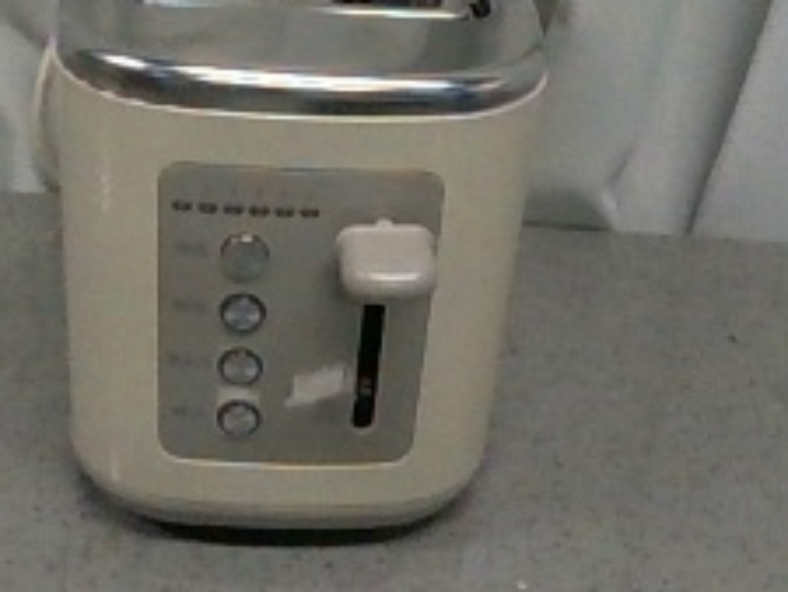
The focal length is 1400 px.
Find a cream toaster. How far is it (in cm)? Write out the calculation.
Location: (295, 71)
Edge pixels: (52, 170), (524, 201)
Apparent size = √((524 − 52)² + (201 − 170)²) = 473 px
Actual size ≈ 14.6 cm
Distance = focal length × actual size ÷ apparent size = 1400 × 14.6 ÷ 473 = 43.2 cm
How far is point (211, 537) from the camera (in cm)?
50.3
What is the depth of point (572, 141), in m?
0.670
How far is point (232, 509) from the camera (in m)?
0.479
